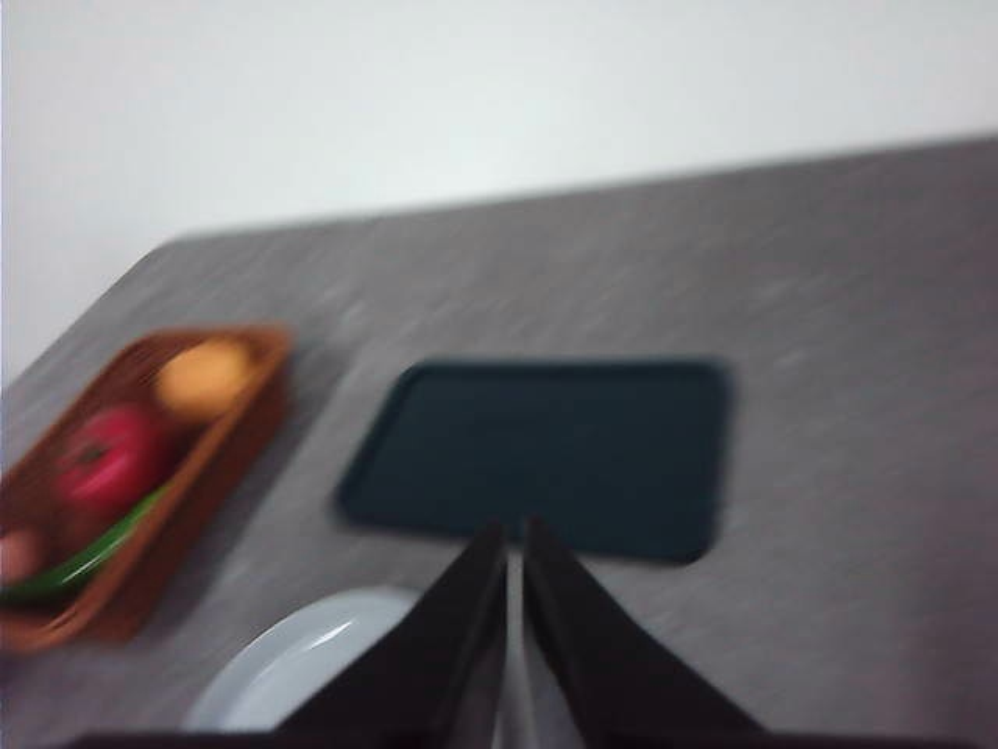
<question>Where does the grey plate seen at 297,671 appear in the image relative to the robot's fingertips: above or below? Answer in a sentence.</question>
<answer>The grey plate seen at 297,671 appears below the robot's fingertips in the image.</answer>
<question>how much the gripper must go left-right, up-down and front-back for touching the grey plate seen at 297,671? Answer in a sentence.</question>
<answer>You'd move 125mm to the left, 239mm down and 216mm forward.</answer>
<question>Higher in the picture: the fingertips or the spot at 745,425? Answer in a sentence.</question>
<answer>The spot at 745,425 is higher in the picture.</answer>
